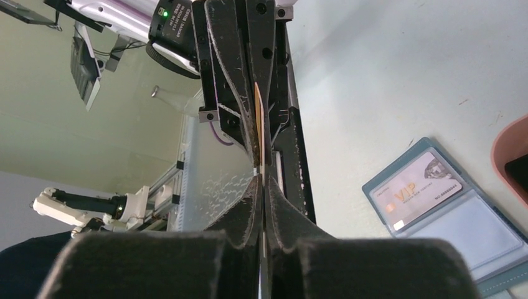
(1) Please check if the pale VIP card's width goes beyond 0.04 metres.
A. Yes B. No
Solution: A
(2) Estimate the camera's range to the card holder at (464,220).
A. 0.469 metres B. 0.832 metres C. 0.264 metres D. 1.479 metres
Solution: C
(3) Tell me how long the pale VIP card is, end to end.
A. 0.149 metres B. 0.087 metres C. 0.029 metres D. 0.051 metres
Solution: B
(4) Where along the depth axis is the pale VIP card, counting from the camera?
A. 0.029 metres B. 0.299 metres C. 0.064 metres D. 0.138 metres
Solution: B
